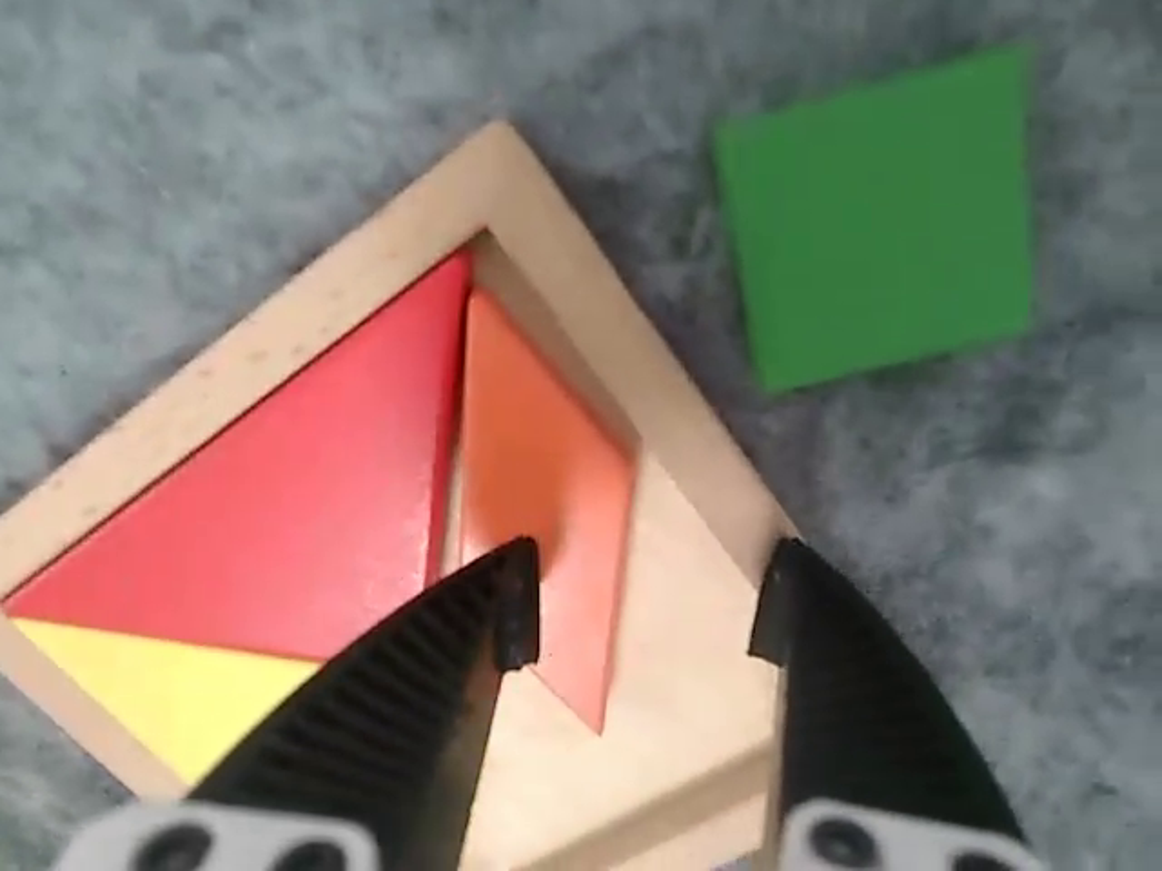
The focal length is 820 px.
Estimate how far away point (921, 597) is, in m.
0.133
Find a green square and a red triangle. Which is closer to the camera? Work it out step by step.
Green square: pixel (877, 204), depth ≈ 10.2 cm
Red triangle: pixel (296, 530), depth ≈ 12.7 cm
Comparison: 10.2 < 12.7
Answer: green square
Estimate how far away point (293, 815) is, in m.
0.076
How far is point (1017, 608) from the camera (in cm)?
13.2
